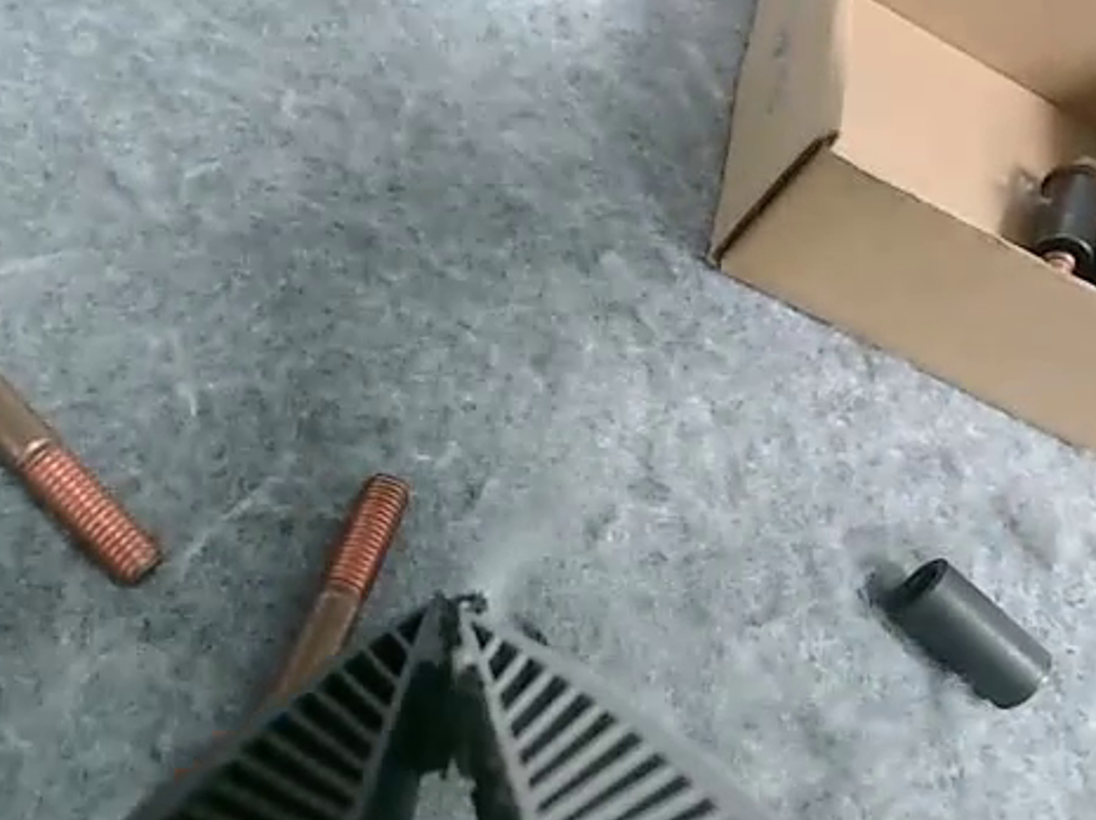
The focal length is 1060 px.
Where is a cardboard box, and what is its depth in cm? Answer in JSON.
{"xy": [939, 326], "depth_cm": 27.8}
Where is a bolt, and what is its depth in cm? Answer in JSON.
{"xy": [345, 573], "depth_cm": 19.9}
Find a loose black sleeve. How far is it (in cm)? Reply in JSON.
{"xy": [962, 630], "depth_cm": 24.3}
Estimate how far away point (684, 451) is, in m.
0.252
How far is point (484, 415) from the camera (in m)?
0.236
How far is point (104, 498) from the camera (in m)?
0.190
